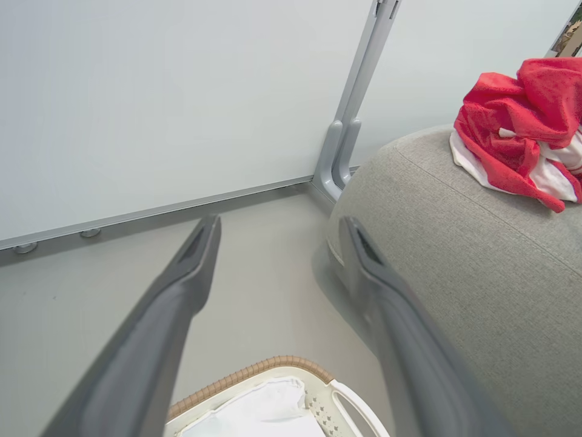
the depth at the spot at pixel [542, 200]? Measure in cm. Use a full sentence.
Relative to the camera, the spot at pixel [542, 200] sits at a depth of 35.1 cm.
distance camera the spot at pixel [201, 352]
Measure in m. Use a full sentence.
The camera sees the spot at pixel [201, 352] at a depth of 0.482 m.
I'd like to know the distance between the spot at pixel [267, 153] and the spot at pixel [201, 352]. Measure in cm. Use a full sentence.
As the crow flies, the spot at pixel [267, 153] to the spot at pixel [201, 352] is 42.9 cm.
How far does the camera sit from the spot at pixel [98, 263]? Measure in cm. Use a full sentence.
In camera coordinates, the spot at pixel [98, 263] has a depth of 55.1 cm.
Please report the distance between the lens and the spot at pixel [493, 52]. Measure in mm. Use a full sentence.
From the lens, the spot at pixel [493, 52] is about 945 mm away.
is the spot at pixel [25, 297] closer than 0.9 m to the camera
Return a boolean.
True
